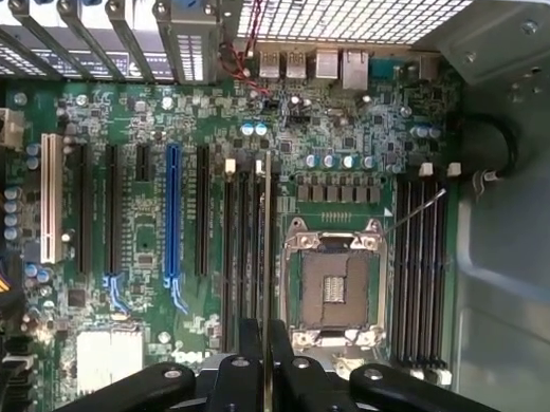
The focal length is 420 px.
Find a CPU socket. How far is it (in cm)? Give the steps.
Position in the image: (335, 284)
Edge pixels: (331, 346), (334, 231)
Apparent size = sqrt((334 - 331)**2 + (346 - 231)**2) = 115 px
Real size ~ 8.2 cm
Depth = focal length * real size / apparent size = 420 * 8.2 / 115 = 29.9 cm
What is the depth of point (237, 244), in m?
0.294
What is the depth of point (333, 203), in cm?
29.8
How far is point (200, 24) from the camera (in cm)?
18.4
